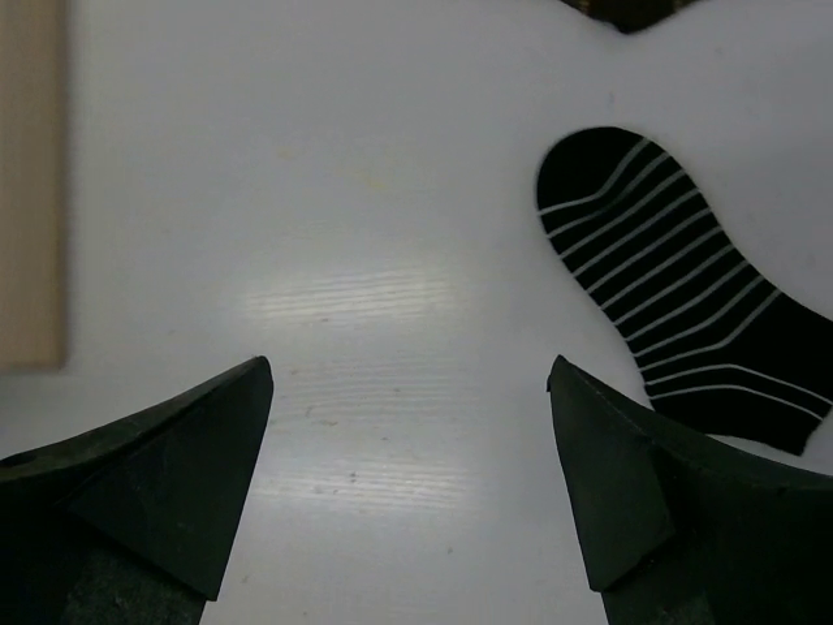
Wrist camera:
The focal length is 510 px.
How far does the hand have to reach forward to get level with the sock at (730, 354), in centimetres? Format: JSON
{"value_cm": 7.2}

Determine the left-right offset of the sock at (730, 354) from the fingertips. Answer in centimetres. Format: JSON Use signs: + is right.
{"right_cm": 16.4}

